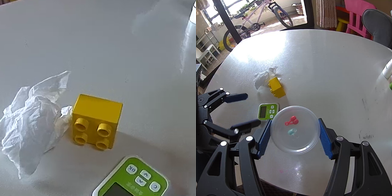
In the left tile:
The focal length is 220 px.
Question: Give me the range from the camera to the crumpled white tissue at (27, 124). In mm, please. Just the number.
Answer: 135

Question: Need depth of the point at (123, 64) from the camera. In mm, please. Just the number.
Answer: 241

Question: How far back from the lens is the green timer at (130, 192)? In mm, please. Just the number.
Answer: 132

